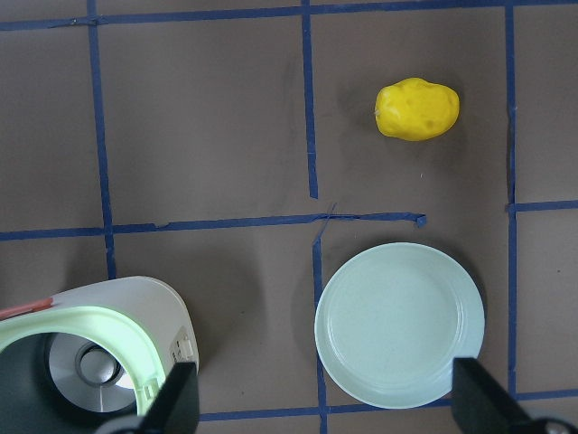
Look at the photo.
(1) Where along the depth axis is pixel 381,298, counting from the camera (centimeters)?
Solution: 50.3 cm
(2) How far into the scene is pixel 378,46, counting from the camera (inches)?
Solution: 19.1 in
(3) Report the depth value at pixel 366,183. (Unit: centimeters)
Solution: 49.9 cm
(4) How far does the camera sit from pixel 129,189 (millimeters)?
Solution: 494 mm
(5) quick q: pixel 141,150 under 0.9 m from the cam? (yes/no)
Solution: yes
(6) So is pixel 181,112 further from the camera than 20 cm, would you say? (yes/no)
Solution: yes
